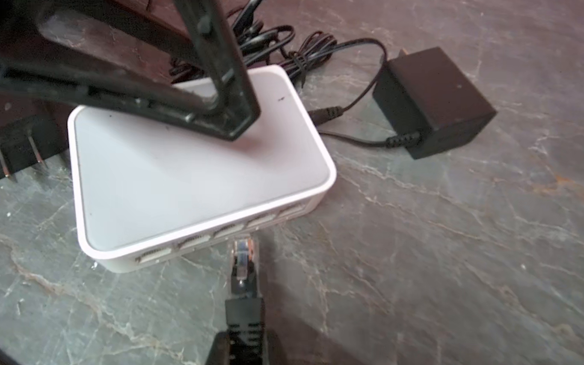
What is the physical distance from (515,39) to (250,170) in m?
0.257

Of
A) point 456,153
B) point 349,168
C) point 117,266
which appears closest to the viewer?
point 117,266

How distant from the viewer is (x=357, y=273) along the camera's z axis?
0.132 metres

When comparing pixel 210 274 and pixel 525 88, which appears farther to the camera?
pixel 525 88

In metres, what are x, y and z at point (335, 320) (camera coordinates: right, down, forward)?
(0.016, 0.052, 0.120)

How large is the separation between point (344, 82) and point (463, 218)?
0.326 feet

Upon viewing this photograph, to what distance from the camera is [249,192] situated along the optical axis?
113mm

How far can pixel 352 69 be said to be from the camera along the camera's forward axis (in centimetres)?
20.5

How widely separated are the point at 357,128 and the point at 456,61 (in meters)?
0.108

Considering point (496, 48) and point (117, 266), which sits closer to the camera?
point (117, 266)

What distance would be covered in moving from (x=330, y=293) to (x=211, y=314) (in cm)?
4.9

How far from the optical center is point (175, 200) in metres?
0.105

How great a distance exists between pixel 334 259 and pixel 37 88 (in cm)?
11.9

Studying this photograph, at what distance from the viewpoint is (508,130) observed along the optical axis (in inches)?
7.96

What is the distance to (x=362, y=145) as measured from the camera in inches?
6.74

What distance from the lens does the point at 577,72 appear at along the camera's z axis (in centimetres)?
25.1

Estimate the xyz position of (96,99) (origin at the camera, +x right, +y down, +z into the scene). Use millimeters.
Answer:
(-51, -20, 68)

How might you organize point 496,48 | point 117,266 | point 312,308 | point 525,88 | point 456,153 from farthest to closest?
point 496,48 → point 525,88 → point 456,153 → point 312,308 → point 117,266

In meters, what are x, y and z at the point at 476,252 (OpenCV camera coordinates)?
(0.083, 0.031, 0.151)

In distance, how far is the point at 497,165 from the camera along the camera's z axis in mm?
184

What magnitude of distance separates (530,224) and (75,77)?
203 millimetres

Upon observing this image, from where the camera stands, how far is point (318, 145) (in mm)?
132

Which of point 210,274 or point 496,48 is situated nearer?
point 210,274
